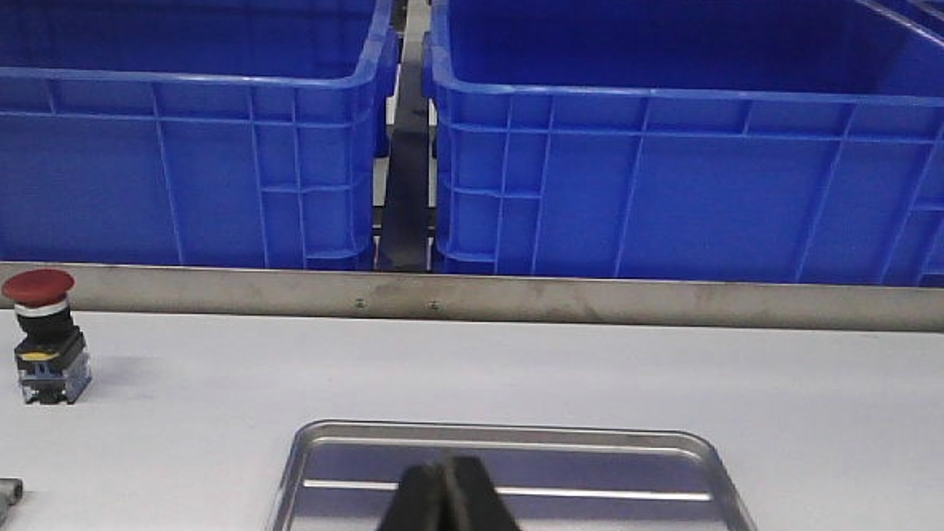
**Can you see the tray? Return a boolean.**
true

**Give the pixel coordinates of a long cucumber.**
This image doesn't seem to have a long cucumber in it.

